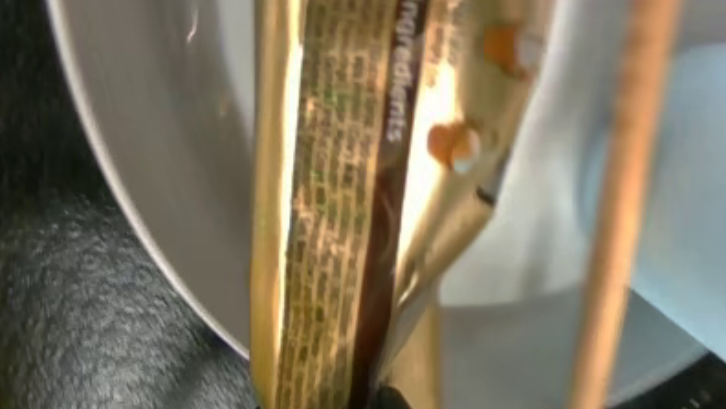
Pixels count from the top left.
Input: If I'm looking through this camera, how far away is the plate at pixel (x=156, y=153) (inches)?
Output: About 4 in
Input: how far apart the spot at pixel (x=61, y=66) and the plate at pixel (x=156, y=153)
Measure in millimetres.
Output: About 20 mm
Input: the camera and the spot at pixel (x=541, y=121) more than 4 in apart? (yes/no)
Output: Yes
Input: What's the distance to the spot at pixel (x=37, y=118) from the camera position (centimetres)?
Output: About 9 cm
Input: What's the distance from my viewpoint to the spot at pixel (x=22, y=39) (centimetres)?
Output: About 9 cm
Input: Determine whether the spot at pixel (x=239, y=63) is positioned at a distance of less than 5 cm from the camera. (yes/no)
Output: No
